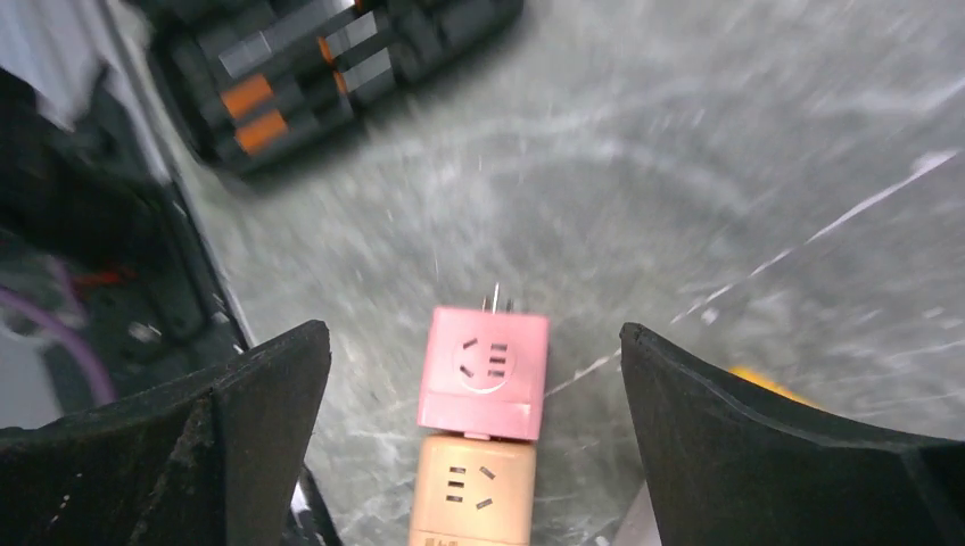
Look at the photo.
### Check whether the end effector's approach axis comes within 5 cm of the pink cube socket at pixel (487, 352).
No

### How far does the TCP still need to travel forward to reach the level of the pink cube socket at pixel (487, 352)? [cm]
4.3 cm

